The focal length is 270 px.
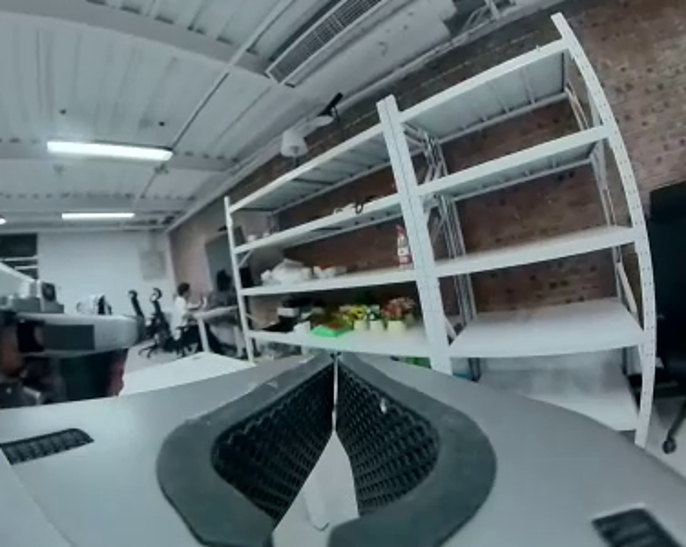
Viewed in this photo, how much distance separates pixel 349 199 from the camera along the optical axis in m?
2.436

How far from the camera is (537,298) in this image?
5.289ft

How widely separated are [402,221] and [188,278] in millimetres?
5111

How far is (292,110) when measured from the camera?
2696mm

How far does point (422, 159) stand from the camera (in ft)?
6.324

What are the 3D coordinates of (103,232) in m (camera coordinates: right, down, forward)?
(-5.304, -0.691, 4.863)

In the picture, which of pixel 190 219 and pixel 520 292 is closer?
pixel 520 292

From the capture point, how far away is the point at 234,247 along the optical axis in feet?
8.798

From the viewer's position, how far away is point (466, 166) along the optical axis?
173.2 centimetres

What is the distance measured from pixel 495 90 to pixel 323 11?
1311 mm

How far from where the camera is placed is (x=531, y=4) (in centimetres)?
101.3

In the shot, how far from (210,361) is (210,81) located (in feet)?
7.481

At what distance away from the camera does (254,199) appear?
2.330m

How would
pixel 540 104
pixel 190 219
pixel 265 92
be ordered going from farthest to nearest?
pixel 190 219 → pixel 265 92 → pixel 540 104

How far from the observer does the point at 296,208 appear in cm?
291.5

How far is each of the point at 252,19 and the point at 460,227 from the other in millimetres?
2122

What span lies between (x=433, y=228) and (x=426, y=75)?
1.229 meters

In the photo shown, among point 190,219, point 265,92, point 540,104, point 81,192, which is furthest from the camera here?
point 190,219

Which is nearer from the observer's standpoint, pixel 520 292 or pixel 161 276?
pixel 520 292

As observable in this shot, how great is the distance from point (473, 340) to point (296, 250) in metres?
2.112

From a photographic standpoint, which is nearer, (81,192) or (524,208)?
(524,208)

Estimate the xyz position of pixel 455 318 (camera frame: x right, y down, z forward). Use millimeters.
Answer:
(795, 333, 1921)

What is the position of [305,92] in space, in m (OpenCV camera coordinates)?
(-0.307, -1.487, 1.939)
